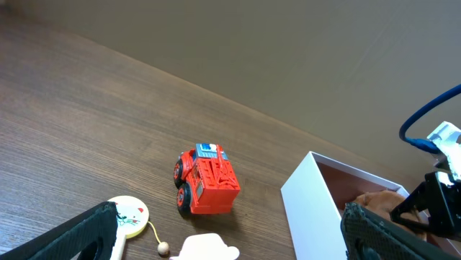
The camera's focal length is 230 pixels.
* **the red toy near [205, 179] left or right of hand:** Left.
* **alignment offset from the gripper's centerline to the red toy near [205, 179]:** Left by 2.8 centimetres and down by 8.9 centimetres.
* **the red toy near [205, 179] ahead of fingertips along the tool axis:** 13.7 centimetres.
